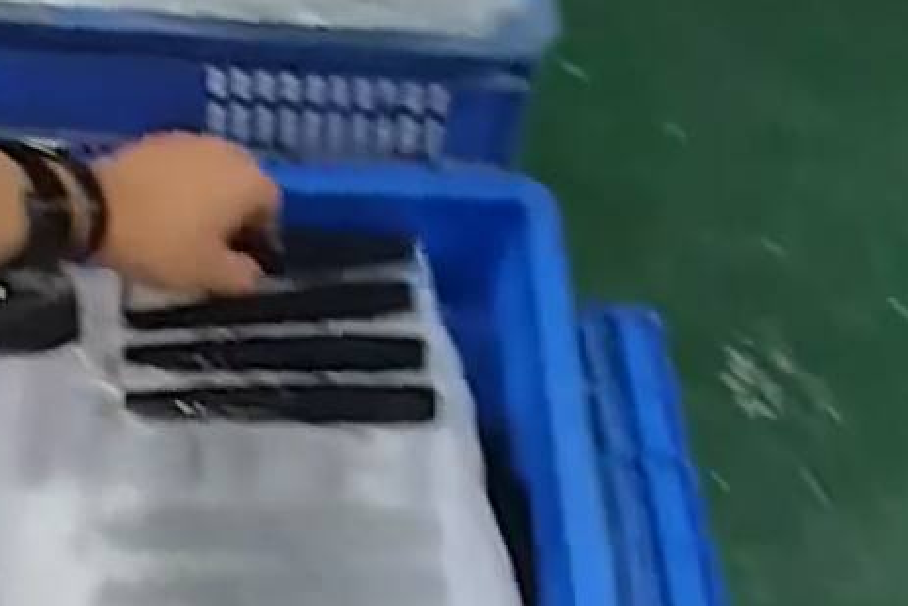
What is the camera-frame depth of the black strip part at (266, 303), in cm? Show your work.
Edges: (124, 317), (411, 296)
Real span across the line of sight ≈ 17.4 cm
Span in the image = √((411 - 124)² + (317 - 296)²) = 288 px
Focal length ≈ 1280 px
Depth = focal length · real span / span in the image = 1280 · 17.4 / 288 = 77.3 cm
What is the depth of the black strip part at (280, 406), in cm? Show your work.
Edges: (125, 404), (436, 404)
Real span across the line of sight ≈ 17.6 cm
Span in the image = 436 - 125 = 311 px
Depth = focal length · real span / span in the image = 1280 · 17.6 / 311 = 72.4 cm
